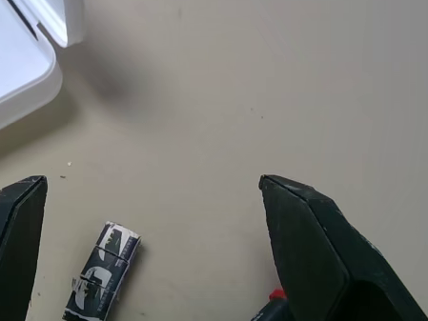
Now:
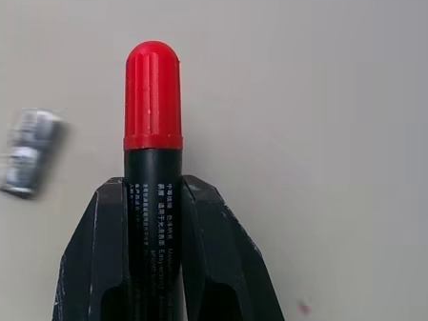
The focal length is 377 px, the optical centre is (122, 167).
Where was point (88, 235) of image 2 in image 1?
on the gripper
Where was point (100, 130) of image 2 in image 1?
[182, 251]
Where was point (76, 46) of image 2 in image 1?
[155, 159]
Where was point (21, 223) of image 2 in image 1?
out of view
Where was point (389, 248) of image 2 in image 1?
out of view
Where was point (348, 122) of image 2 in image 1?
out of view
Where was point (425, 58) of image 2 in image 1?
out of view
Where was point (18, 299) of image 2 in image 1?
out of view
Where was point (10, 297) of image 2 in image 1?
out of view
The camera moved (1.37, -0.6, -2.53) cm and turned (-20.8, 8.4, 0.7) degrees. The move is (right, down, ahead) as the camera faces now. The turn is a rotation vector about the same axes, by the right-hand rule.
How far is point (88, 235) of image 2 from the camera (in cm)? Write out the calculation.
Same point in image 1: it moves with the camera, so can't triangulate
Estimated depth ≈ 9.3 cm
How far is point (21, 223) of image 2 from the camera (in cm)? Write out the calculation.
Same point in image 1: out of view, so can't triangulate
Estimated depth ≈ 18.7 cm
